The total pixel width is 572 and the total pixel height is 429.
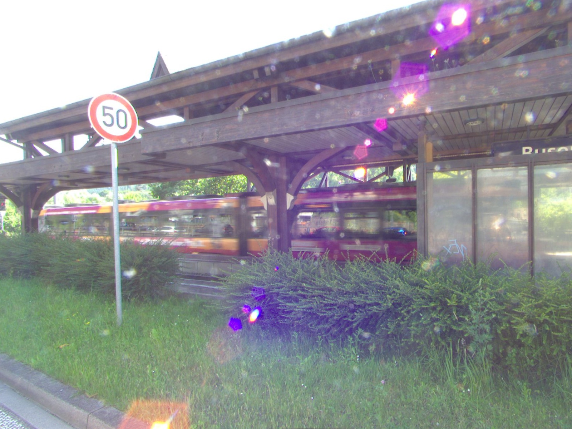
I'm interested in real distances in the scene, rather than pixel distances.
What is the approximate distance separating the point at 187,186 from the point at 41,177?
2676 cm

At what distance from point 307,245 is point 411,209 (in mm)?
4897

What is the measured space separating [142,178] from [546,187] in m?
9.81

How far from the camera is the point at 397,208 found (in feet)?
45.1

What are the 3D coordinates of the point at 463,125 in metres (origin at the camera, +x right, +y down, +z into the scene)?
(2.48, -1.20, 4.80)

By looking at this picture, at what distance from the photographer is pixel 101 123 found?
14.6ft

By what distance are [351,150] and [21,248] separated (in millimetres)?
7330

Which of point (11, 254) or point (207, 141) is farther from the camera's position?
point (11, 254)

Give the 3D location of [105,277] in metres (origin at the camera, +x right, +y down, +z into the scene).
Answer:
(-3.21, 1.09, 6.44)

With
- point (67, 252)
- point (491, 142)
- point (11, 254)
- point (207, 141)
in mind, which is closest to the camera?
point (207, 141)

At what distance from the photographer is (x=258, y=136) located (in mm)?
5139

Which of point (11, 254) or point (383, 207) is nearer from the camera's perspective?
point (11, 254)

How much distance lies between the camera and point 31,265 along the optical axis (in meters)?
7.95

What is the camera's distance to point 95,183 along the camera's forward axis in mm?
12101

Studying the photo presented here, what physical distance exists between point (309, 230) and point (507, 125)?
1434 centimetres

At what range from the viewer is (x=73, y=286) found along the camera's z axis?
7.09 m

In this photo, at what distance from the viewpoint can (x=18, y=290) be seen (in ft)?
22.9

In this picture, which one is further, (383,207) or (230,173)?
(383,207)

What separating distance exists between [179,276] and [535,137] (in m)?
6.26

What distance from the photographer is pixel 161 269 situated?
20.4 feet

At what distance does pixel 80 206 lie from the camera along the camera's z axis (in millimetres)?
26459

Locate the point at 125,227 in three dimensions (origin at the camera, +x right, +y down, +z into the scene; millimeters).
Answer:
(-10441, 799, 23497)

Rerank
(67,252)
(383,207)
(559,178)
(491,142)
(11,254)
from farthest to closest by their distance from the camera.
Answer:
1. (383,207)
2. (11,254)
3. (67,252)
4. (491,142)
5. (559,178)
